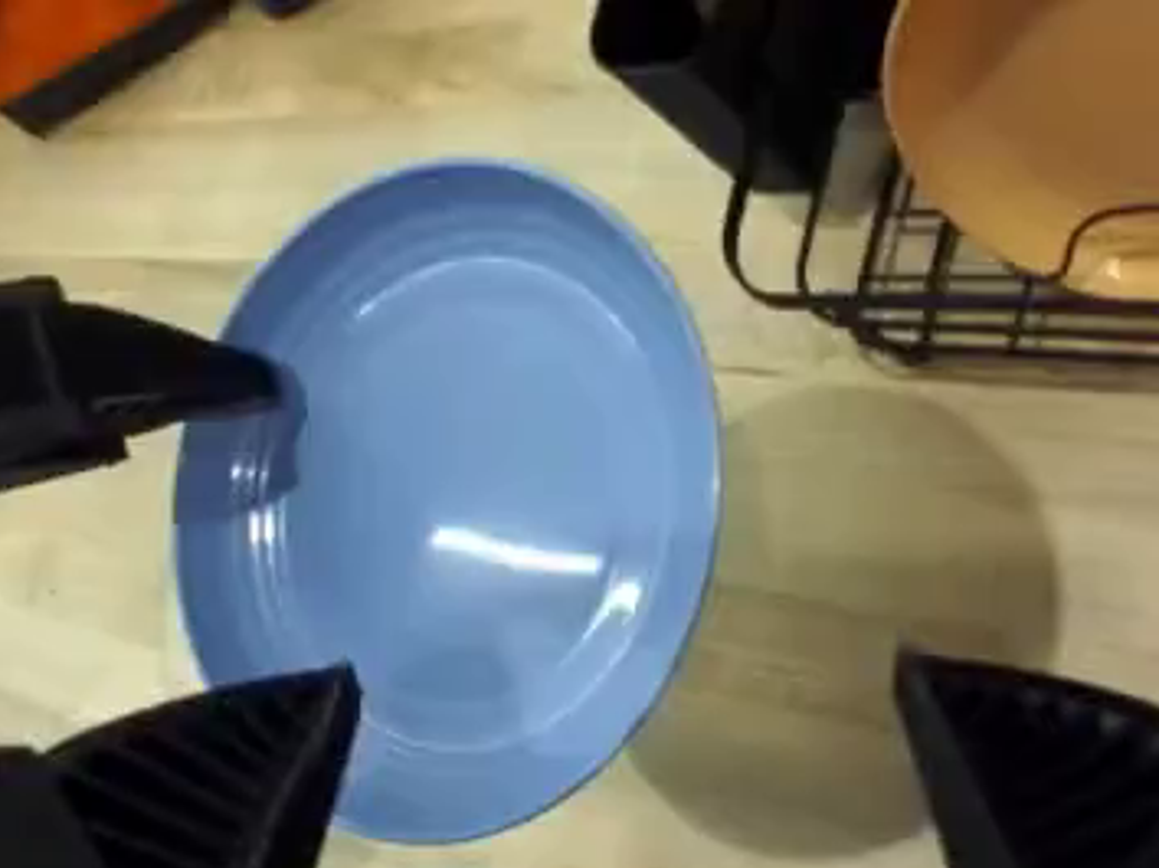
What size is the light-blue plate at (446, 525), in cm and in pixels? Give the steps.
Actual size ≈ 17.1 cm
Edge pixels: (448, 162), (448, 840)
Apparent size = 840 − 162 = 678 px
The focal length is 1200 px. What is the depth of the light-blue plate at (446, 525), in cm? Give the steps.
Depth = focal length × actual size ÷ apparent size = 1200 × 17.1 ÷ 678 = 30.3 cm
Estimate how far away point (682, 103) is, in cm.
42.3
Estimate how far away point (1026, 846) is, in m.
0.170
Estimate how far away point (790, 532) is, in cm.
48.1
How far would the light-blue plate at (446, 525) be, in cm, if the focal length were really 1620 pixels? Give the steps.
Depth = focal length × actual size ÷ apparent size = 1620 × 17.1 ÷ 678 = 40.9 cm
